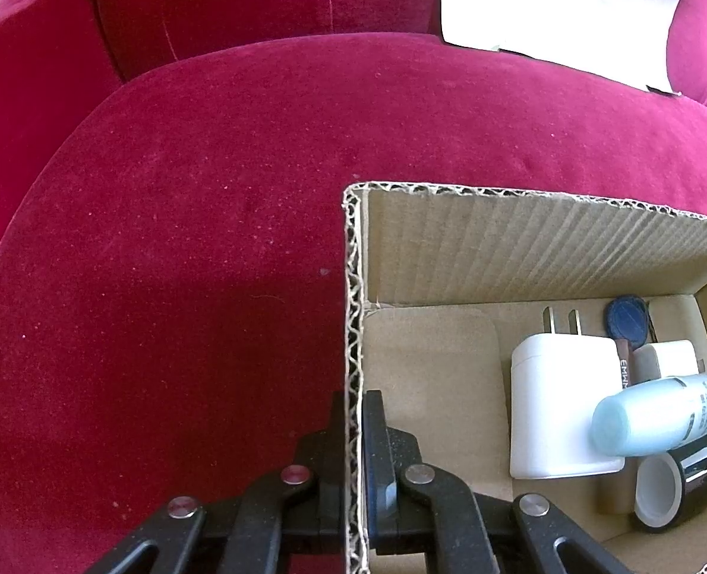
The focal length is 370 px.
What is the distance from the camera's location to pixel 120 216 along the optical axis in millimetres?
257

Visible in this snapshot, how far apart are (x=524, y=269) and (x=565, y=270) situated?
0.078 feet

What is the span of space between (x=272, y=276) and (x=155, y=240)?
4.11 inches

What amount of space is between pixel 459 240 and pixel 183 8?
523 mm

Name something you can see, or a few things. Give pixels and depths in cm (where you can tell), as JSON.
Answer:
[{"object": "white plug charger", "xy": [562, 407]}, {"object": "small white block", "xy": [671, 357], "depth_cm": 11.8}, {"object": "open cardboard box", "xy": [549, 229], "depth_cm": 13.7}, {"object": "light blue bottle", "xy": [668, 414]}, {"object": "black tape roll", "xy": [681, 484]}]

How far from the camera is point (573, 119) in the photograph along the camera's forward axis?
272 mm

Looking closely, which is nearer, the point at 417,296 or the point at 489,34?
the point at 417,296

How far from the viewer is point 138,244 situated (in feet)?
0.781

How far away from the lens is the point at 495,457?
14.4cm

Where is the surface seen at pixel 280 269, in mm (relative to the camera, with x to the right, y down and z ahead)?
(-43, -10, 212)

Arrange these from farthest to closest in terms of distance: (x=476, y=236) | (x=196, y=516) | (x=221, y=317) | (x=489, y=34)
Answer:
1. (x=489, y=34)
2. (x=221, y=317)
3. (x=476, y=236)
4. (x=196, y=516)

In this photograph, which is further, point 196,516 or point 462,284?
point 462,284

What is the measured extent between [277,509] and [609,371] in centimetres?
14.5

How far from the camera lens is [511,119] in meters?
0.271

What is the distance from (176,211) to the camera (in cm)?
24.7

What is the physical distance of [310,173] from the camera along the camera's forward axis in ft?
0.817

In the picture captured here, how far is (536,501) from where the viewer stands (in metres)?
0.062

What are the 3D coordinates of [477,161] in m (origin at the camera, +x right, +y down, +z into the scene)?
(0.090, -0.093, 0.246)
